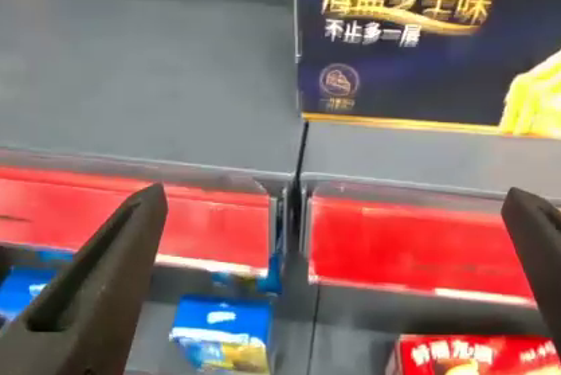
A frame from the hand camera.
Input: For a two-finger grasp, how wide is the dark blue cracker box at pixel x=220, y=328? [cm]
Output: 10.1
